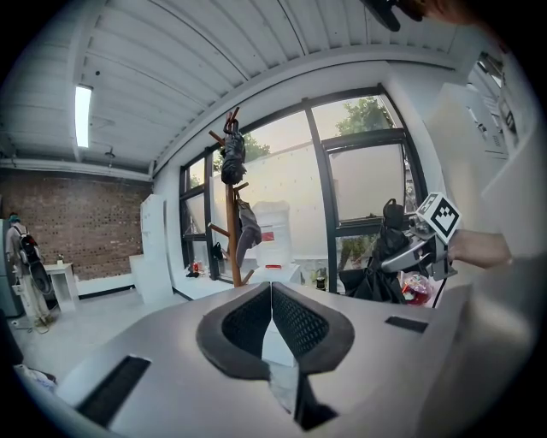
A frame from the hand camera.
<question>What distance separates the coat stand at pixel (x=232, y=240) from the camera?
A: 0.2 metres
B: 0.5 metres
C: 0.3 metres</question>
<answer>B</answer>
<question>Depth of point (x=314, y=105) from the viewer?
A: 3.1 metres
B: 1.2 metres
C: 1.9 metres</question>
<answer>B</answer>
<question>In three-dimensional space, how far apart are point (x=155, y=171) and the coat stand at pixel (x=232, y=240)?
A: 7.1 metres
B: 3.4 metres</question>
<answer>B</answer>
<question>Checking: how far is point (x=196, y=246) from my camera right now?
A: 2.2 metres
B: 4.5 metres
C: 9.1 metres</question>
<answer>A</answer>
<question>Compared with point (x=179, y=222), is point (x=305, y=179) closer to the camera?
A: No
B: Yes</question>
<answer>B</answer>
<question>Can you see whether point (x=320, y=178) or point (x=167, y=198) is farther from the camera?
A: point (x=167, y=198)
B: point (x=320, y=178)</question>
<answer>A</answer>
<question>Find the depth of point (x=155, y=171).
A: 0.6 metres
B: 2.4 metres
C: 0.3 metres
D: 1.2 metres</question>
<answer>B</answer>
